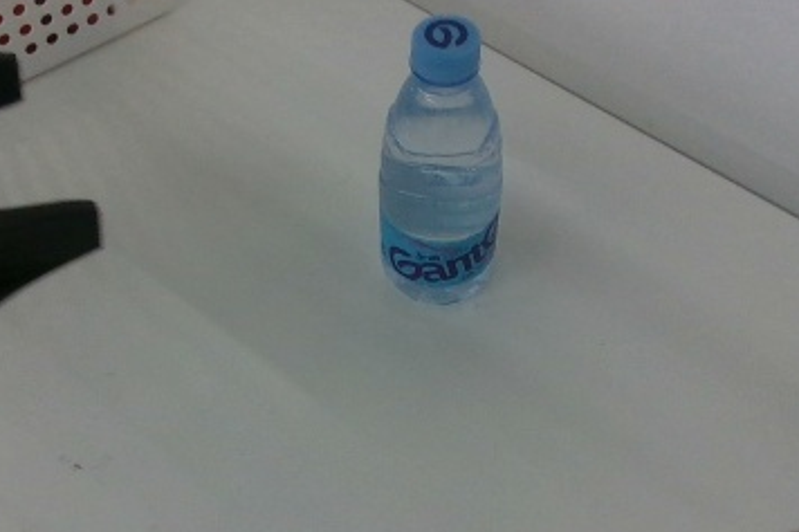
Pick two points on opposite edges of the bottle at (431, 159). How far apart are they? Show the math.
Actual size ≈ 6.1 cm
Endpoints: (382, 159), (501, 159)
Size in pixels = 501 − 382 = 119 px
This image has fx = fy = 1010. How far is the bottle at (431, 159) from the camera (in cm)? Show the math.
Depth = focal length × actual size / size in pixels = 1010 × 6.1 / 119 = 51.8 cm
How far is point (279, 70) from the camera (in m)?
0.678
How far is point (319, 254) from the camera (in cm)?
59.5
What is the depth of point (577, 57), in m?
0.715
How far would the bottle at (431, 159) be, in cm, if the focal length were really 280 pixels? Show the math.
Depth = focal length × actual size / size in pixels = 280 × 6.1 / 119 = 14.4 cm
